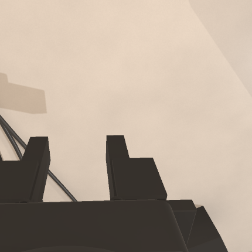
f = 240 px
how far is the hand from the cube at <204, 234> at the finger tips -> Approximately 15.5 centimetres
